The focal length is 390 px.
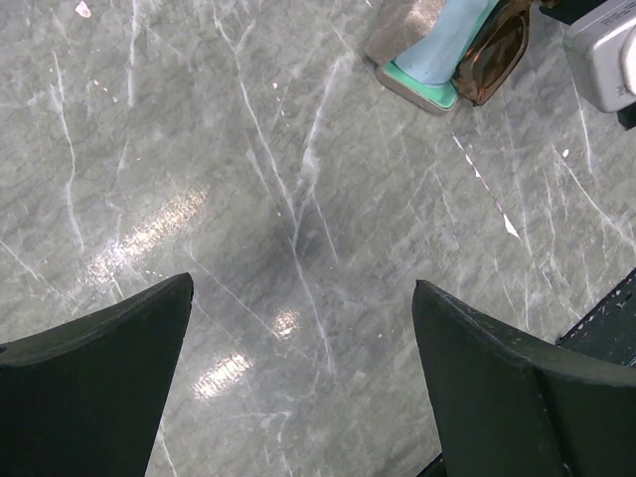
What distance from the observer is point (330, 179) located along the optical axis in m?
0.299

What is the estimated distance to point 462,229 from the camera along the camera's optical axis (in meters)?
0.325

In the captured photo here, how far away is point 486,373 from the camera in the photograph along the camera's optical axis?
0.084 meters

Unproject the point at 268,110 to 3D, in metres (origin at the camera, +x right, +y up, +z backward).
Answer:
(-0.035, 0.096, -0.288)

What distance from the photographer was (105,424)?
3.56 inches

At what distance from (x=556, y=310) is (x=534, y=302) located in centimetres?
2.6

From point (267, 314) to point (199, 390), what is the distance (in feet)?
0.241

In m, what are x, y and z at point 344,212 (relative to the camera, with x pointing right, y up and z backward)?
(0.021, 0.022, -0.303)

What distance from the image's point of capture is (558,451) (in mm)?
63

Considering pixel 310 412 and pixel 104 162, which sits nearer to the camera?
pixel 104 162

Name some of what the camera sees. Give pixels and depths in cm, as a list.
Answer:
- case (417, 84): 30.4 cm

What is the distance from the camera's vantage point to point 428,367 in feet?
0.416

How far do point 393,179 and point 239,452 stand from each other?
0.241 meters

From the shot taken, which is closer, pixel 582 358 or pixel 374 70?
pixel 582 358

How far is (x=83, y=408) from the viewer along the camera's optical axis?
81 mm

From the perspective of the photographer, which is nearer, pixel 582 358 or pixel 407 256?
pixel 582 358

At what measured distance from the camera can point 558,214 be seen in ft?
1.136

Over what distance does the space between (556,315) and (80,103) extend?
419 mm
